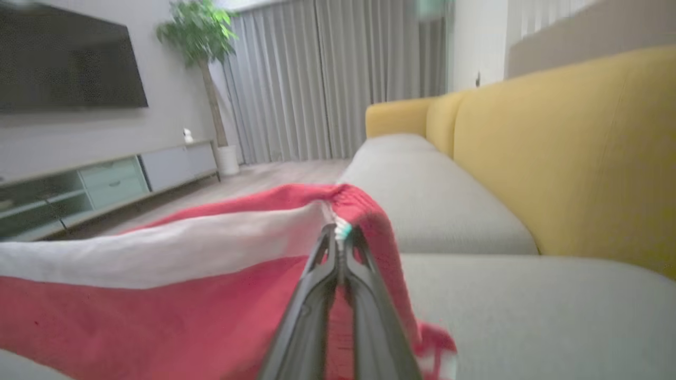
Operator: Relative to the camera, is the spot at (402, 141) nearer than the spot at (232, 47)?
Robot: yes
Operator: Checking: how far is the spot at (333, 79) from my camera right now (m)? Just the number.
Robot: 3.49
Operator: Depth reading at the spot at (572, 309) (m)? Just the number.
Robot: 0.29
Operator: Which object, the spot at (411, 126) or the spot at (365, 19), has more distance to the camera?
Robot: spot at (365, 19)
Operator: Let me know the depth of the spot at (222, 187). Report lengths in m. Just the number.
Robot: 2.82
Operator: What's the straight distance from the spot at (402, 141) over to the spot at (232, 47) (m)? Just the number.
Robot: 2.40
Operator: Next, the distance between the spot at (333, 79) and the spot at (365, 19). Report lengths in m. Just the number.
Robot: 0.79
